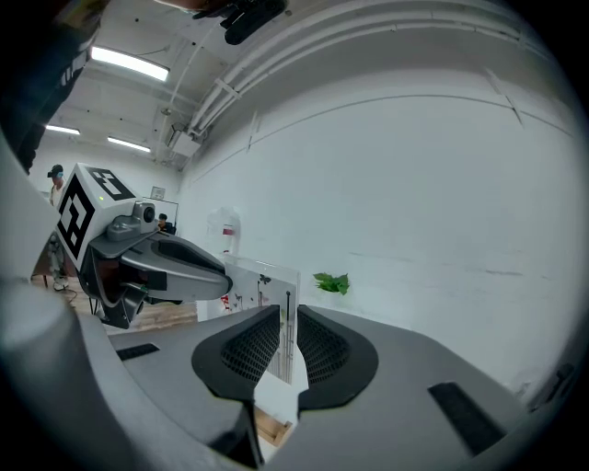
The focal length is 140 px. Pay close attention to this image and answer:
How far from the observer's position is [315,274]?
2.529ft

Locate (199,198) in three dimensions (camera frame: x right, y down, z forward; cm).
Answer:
(-172.7, -65.3, 220.6)

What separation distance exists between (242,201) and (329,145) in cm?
95.7

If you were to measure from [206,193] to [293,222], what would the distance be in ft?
6.117

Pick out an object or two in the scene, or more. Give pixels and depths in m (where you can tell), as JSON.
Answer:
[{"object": "plant", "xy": [330, 283], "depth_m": 0.677}, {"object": "card", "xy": [258, 285]}, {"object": "wooden holder", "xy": [270, 427]}]

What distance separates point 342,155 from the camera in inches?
31.01

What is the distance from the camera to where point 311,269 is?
836 millimetres

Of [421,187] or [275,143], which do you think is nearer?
[421,187]

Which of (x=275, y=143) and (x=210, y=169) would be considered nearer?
(x=275, y=143)

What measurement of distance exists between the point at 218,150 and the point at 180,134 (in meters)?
1.078

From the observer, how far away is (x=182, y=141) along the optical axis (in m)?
2.120

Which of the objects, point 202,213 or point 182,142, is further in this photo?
point 182,142

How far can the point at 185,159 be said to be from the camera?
3248 millimetres

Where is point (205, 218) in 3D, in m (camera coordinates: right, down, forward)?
(-1.342, -0.238, 1.897)

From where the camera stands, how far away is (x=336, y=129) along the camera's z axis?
0.825m

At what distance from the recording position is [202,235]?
189.1cm

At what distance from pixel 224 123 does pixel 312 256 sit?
3055 millimetres

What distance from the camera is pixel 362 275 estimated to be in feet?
2.184
